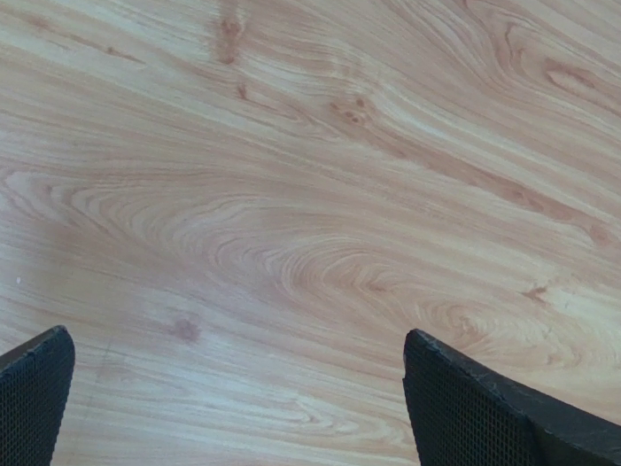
**how much further back is the spot at (555, 77) compared to the spot at (328, 339)
(Unit: inches) Tell me briefly.**
3.3 in more distance.

**how much further back is the spot at (236, 46) compared to the spot at (3, 104)
(Unit: inches) Tell me briefly.**
2.3 in more distance.

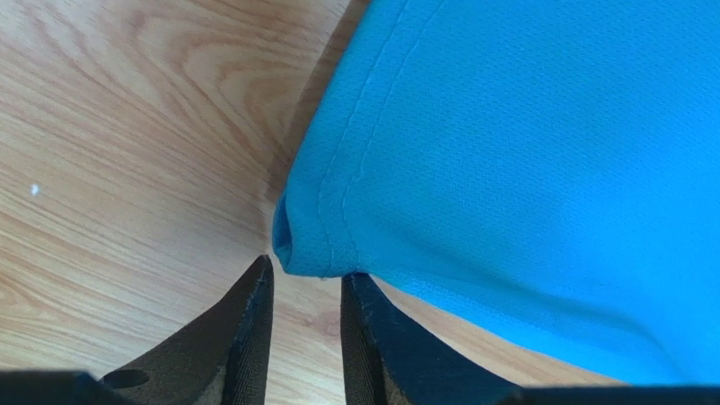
**how much further back is the spot at (429, 304) compared to the spot at (143, 127)
(Unit: inches) Tell me briefly.**
2.3 in more distance.

**how much further back is the spot at (334, 344) compared to the spot at (297, 178)
(Unit: inches) Tell me briefly.**
1.8 in more distance.

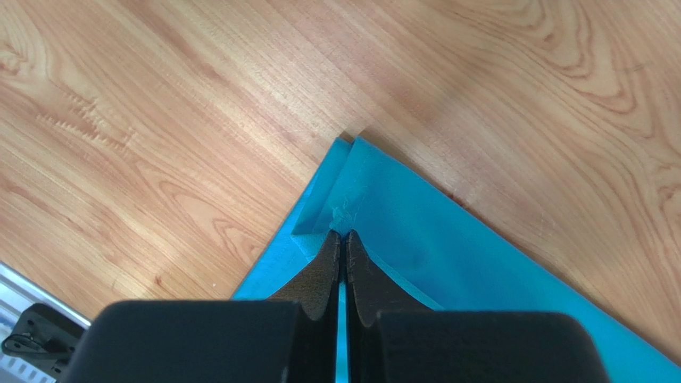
**how much further back is the spot at (193, 275) compared to the spot at (409, 173)
(Unit: inches) Tell me briefly.**
2.3 in more distance.

